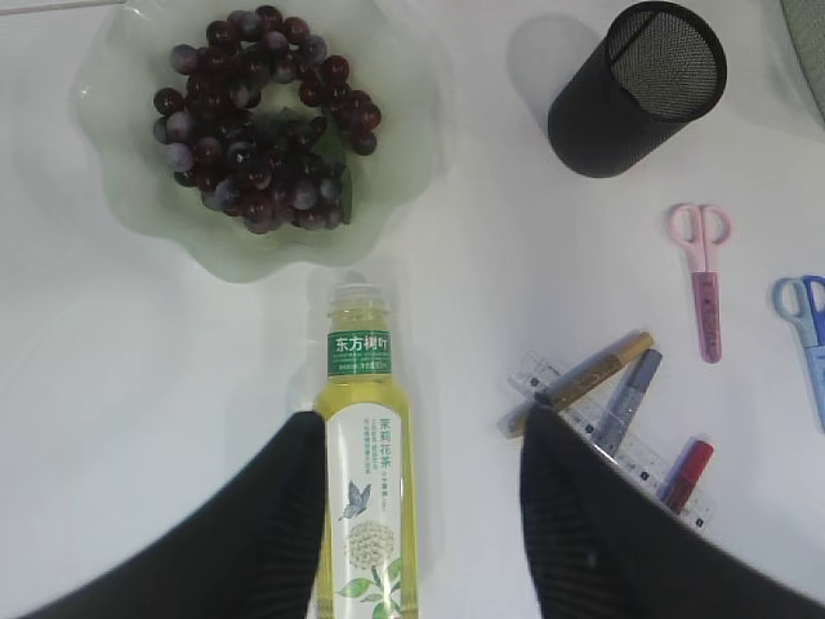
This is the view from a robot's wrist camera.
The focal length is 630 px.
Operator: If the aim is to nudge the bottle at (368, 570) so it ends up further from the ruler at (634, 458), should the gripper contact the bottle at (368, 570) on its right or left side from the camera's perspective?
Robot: right
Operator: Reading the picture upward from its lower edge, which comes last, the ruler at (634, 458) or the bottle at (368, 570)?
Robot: the ruler
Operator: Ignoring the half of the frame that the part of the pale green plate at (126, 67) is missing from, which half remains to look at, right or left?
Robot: left
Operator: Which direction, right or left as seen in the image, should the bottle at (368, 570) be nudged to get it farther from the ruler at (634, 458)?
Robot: left
